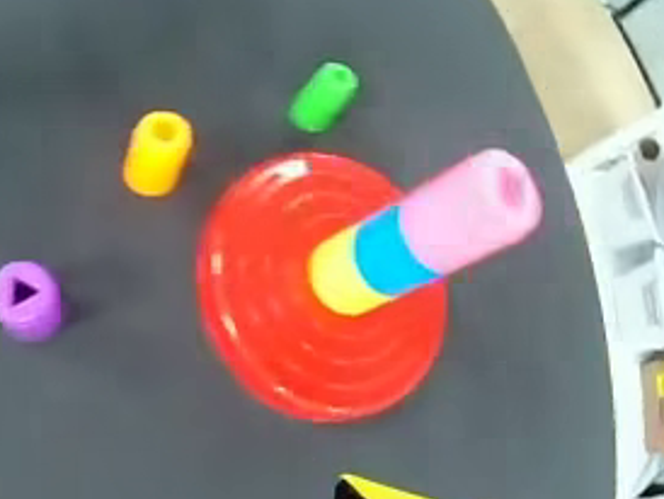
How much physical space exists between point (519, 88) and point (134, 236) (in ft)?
1.430

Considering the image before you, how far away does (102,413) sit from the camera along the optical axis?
24.7 cm

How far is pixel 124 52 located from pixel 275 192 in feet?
0.488

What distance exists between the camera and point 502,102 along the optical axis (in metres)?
0.492

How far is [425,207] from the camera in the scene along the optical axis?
223mm

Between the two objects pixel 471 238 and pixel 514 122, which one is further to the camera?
pixel 514 122

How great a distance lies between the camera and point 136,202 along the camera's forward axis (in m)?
0.292

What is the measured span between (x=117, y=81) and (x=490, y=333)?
1.082 ft

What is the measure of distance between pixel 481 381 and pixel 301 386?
0.539ft

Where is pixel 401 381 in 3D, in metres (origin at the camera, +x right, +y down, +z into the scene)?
(0.046, 0.080, 0.314)

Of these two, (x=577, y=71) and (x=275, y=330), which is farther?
(x=577, y=71)

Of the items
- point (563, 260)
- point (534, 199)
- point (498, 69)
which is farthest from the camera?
point (498, 69)

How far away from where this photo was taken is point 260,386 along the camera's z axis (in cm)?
27.9

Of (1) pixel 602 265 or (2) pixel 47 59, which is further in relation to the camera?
(1) pixel 602 265

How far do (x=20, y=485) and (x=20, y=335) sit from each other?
8.5 centimetres

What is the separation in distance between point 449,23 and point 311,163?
288 millimetres

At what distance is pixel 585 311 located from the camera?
462 mm

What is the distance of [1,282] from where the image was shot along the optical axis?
0.645ft

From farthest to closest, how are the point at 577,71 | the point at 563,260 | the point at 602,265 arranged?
the point at 577,71, the point at 602,265, the point at 563,260

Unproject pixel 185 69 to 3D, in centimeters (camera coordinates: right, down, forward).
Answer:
(-9.6, -13.0, 33.7)

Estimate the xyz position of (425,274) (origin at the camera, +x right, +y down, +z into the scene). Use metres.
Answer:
(0.045, 0.011, 0.240)

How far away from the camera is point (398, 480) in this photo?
0.320 metres

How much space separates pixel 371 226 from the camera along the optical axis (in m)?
0.259
